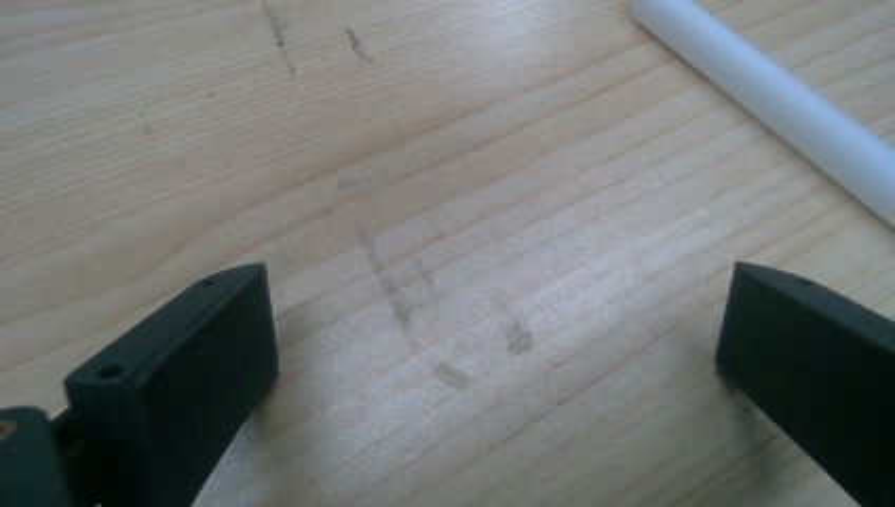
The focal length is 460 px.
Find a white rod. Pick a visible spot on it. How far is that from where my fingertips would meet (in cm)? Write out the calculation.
Where the fingertips would meet: at (486, 284), depth ≈ 11.4 cm
White rod: at (847, 151), depth ≈ 12.2 cm
Forward = object depth - fingertip depth = 12.2 - 11.4 = 0.8 cm
Right of the fingertips ≈ 9.8 cm
Down from the fingertips ≈ -3.5 cm
Distance = √(forward² + right² + down²) = √(0.8² + 9.8² + (-3.5)²) = 10.4 cm
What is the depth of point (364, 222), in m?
0.116
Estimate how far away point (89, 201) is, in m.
0.118
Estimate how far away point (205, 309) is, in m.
0.068
